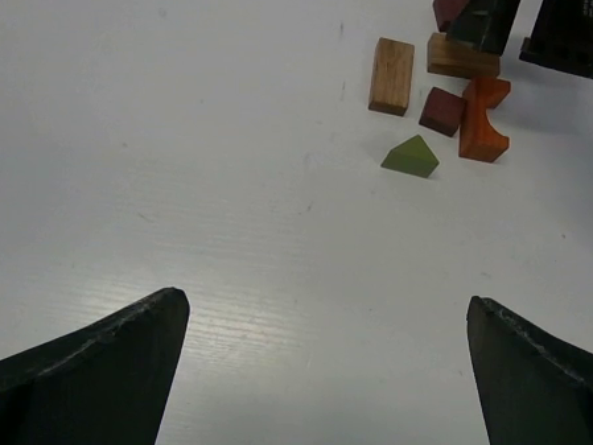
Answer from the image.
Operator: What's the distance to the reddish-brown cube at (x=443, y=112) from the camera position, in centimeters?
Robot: 40.7
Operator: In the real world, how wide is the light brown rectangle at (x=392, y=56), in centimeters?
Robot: 3.2
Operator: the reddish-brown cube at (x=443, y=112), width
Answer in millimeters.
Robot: 30
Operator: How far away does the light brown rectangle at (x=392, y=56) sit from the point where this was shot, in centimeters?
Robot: 41.2
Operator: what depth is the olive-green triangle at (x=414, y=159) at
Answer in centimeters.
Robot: 38.1
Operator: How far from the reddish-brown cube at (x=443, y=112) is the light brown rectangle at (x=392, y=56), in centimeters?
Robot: 6.1
